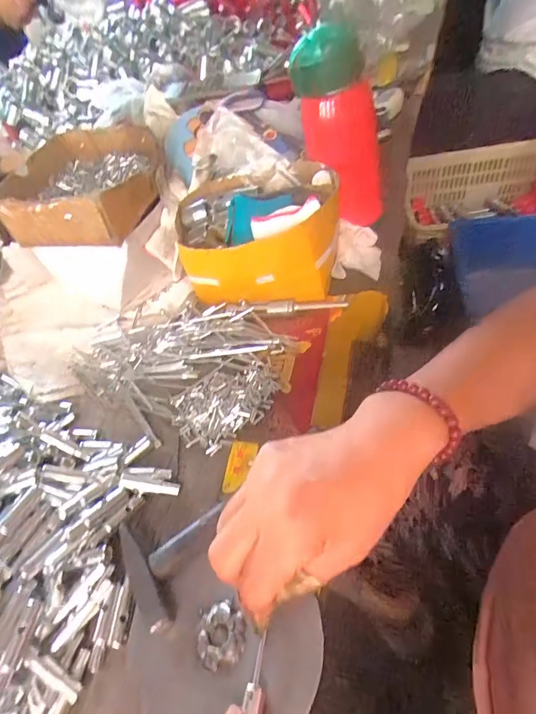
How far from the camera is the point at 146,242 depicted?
0.503 meters

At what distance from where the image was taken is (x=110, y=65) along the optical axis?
703 mm

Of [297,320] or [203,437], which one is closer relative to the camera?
[203,437]

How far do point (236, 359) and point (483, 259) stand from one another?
0.733 meters

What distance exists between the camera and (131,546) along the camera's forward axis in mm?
293

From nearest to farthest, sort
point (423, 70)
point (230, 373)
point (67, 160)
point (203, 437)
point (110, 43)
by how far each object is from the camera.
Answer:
point (203, 437) → point (230, 373) → point (67, 160) → point (110, 43) → point (423, 70)

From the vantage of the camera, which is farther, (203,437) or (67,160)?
(67,160)

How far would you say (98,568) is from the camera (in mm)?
295

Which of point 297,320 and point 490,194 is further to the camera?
point 490,194

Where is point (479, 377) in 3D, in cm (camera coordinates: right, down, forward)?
(15.5, 1.5, 29.4)

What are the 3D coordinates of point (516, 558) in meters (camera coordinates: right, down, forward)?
(0.192, 0.156, 0.309)

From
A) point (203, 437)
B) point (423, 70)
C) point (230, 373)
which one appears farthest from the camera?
point (423, 70)

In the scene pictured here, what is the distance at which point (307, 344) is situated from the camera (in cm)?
40.5

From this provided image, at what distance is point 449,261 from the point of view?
90.9 centimetres

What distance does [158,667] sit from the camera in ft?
0.830

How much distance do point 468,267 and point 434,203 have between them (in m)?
0.394

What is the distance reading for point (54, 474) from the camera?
1.105 ft

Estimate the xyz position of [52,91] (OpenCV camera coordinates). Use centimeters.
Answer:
(-40.3, -49.6, 74.8)

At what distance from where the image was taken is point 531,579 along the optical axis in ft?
0.912

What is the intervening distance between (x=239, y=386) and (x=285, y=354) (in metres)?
0.057

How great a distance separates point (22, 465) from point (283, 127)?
23.58 inches

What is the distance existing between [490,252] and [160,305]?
2.449ft

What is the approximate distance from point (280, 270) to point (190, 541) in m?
0.261
